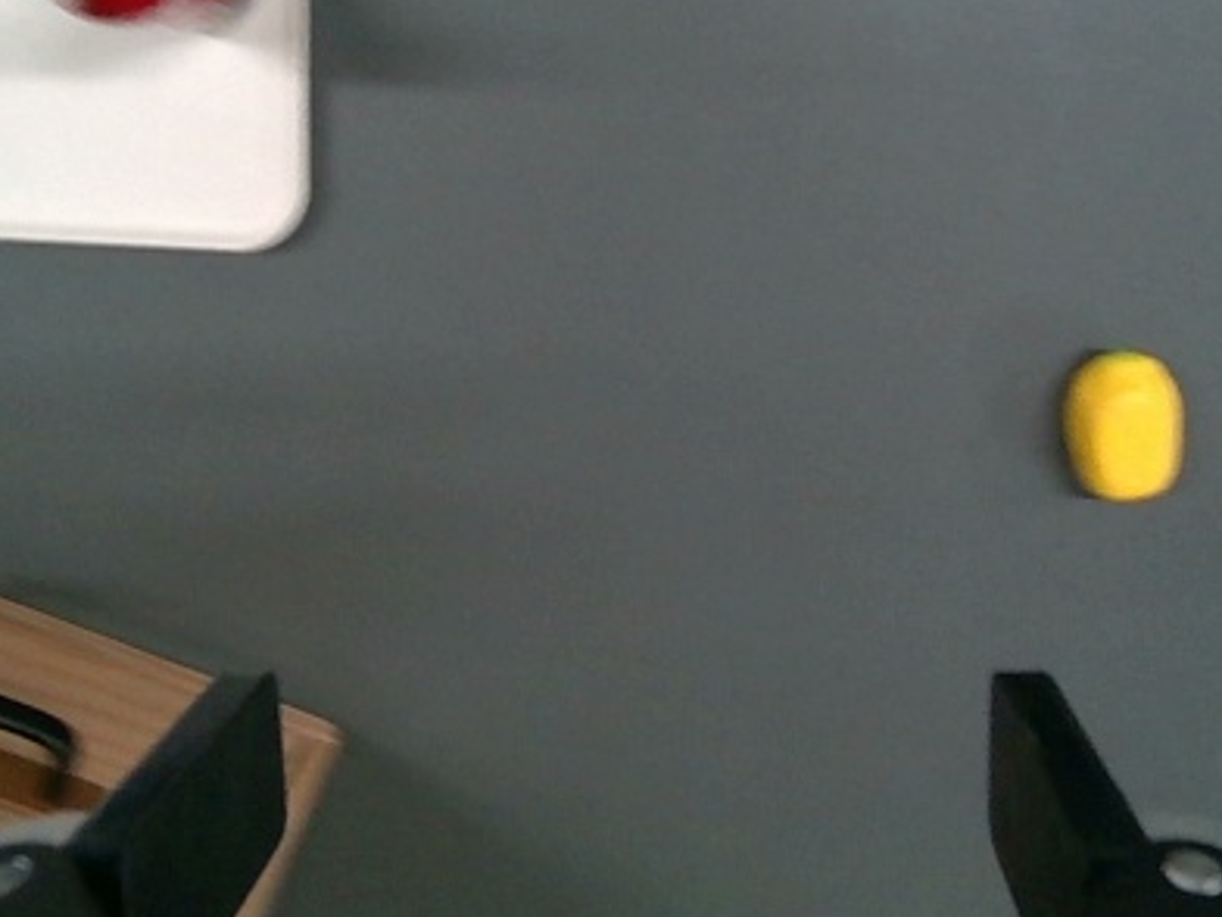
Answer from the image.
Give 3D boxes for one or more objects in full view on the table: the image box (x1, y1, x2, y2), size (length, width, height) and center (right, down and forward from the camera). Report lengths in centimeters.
- yellow oval object: [1063, 352, 1185, 502], [7.3, 5.2, 4.2], [26.3, -1.9, 61.0] cm

